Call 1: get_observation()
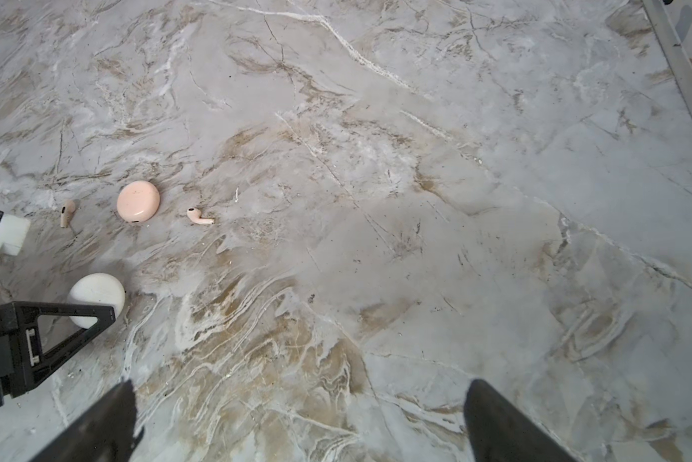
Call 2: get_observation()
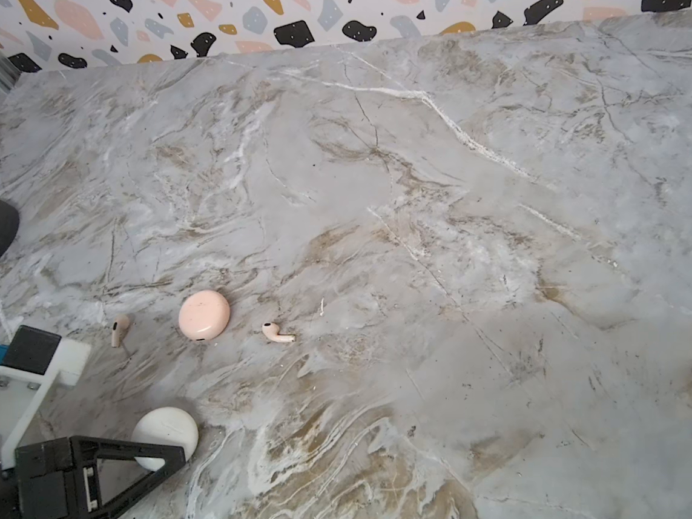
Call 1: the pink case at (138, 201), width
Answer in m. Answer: Approximately 0.051 m.
